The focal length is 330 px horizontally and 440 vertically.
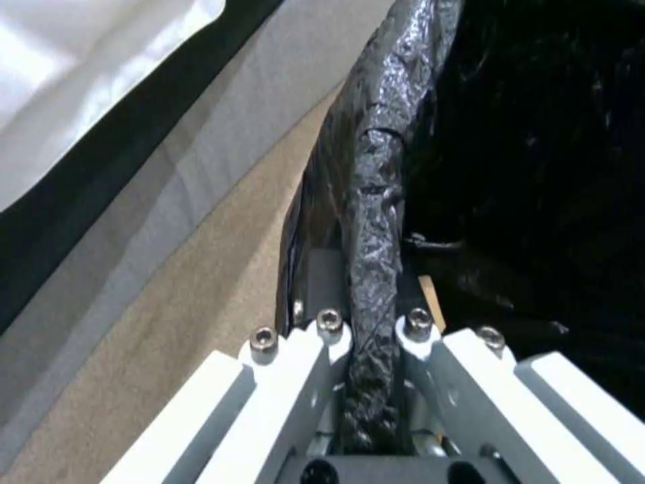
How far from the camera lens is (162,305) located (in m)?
0.471

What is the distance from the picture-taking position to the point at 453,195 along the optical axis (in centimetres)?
22.3

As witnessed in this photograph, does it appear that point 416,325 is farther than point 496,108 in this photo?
No

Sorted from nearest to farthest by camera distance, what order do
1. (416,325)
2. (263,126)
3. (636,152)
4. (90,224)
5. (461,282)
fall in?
(416,325) → (636,152) → (461,282) → (90,224) → (263,126)

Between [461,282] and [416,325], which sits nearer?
[416,325]

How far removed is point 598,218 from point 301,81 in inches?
18.90

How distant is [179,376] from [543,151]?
436mm

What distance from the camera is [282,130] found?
59.9cm

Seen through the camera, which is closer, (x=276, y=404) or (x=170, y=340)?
(x=276, y=404)

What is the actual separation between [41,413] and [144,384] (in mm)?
118

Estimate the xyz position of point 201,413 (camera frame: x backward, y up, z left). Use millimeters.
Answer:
(-63, -25, 23)

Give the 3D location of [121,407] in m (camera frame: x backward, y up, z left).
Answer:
(-0.414, -0.160, 0.256)

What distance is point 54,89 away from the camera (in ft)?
0.632

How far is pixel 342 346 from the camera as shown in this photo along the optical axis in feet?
0.280

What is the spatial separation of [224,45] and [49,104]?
0.756 feet

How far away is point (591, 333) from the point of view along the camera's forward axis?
209mm

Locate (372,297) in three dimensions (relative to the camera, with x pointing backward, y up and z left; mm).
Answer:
(-88, -11, -14)

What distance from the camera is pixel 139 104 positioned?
0.297 metres

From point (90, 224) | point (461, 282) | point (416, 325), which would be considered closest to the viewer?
point (416, 325)

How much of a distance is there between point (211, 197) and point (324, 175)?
0.439m

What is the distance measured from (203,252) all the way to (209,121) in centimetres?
15.2

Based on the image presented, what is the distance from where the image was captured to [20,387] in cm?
37.0

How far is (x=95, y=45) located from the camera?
206 mm
